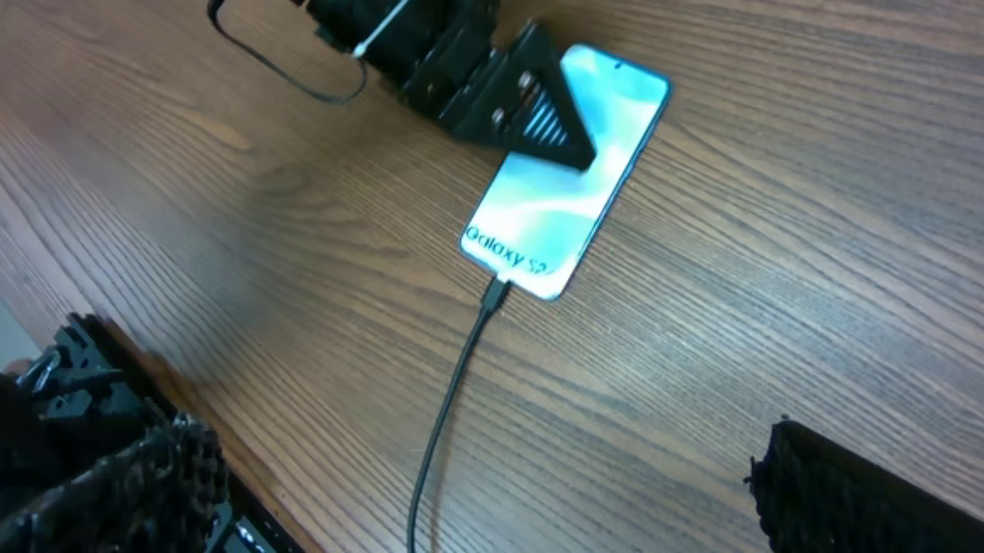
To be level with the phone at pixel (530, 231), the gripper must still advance 0.26 metres.
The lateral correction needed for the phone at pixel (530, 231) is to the right.
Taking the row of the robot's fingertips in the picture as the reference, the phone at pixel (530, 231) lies above it.
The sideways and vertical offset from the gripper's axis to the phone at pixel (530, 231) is 0.02 metres to the right and 0.07 metres down.
